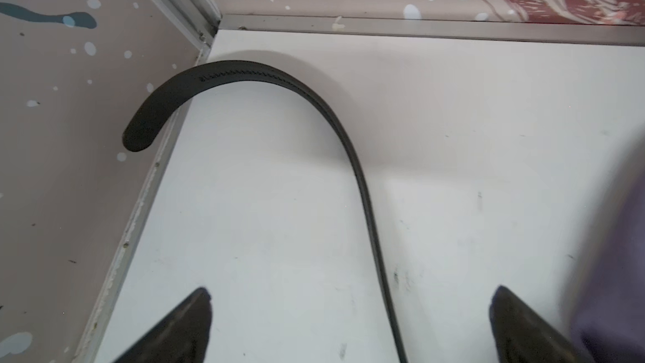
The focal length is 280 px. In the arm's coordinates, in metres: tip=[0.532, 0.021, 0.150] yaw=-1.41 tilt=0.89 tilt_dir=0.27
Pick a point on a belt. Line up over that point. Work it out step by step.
Belt: pixel (358, 173)
Spot straight below the gripper: (371, 284)
Gap right in the picture ≈ -0.008 m
Gap up in the picture ≈ 0.081 m
Picture right, in the arm's axes = (cos(yaw), sin(yaw)) = (cos(-1.41), sin(-1.41)) = (0.160, -0.987)
Picture up, in the arm's axes = (-sin(yaw), cos(yaw)) = (0.987, 0.160)
Move = gap right × picture right + gap up × picture up = -0.008 × (0.160, -0.987) + 0.081 × (0.987, 0.160) = (0.079, 0.021) m
Goal = tip + move = (0.532, 0.021) + (0.079, 0.021) = (0.611, 0.042) m
Distance to move = √(0.079² + 0.021²) = 0.082 m
Lined up before the move (within 0.02 m)? 0.082 ≥ 0.02, so no
